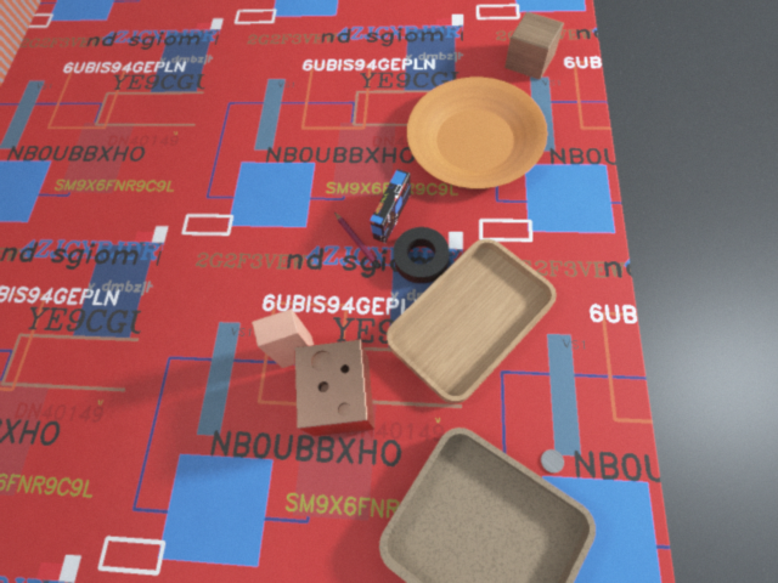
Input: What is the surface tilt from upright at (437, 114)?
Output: 63 deg
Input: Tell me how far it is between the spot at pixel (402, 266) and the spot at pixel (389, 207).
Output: 7cm
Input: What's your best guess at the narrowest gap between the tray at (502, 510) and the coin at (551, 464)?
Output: 1cm
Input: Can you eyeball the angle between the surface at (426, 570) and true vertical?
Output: 90 deg
